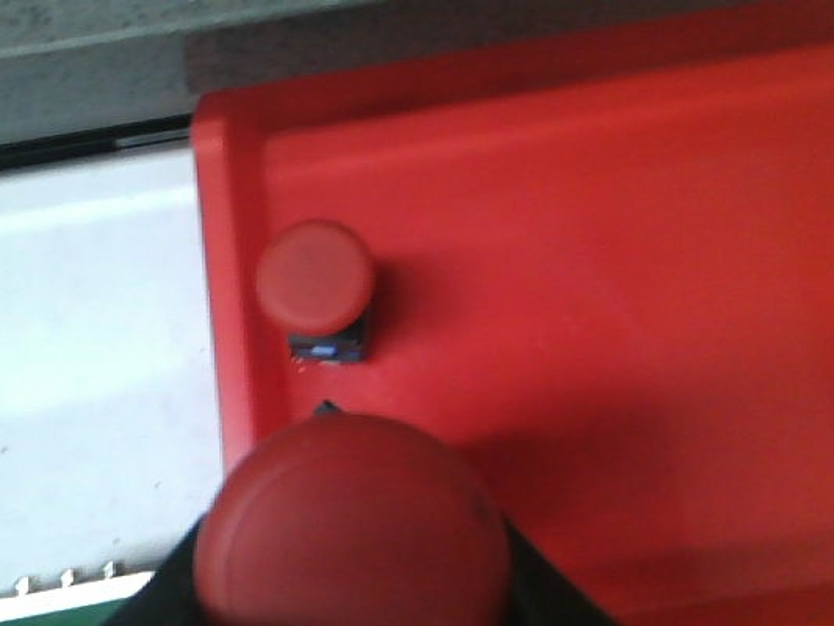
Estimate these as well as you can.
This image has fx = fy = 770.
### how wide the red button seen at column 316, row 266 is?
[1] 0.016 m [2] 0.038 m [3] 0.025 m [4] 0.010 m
[2] 0.038 m

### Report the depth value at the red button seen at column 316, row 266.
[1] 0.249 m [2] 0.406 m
[1] 0.249 m

